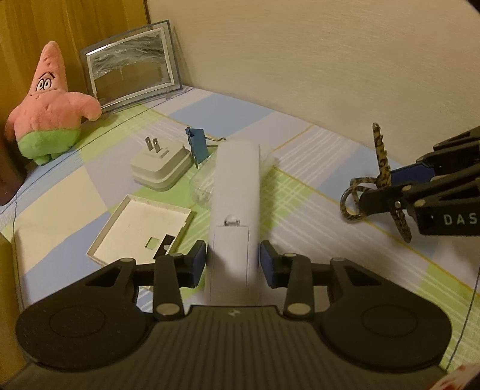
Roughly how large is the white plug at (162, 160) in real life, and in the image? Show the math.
Real size ≈ 6.4 cm
Edge pixels: (146, 186), (176, 140)
Size in the image = √((176 - 146)² + (186 - 140)²) = 55 px
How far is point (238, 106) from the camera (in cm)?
36.7
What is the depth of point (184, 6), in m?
0.329
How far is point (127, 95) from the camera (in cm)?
41.9
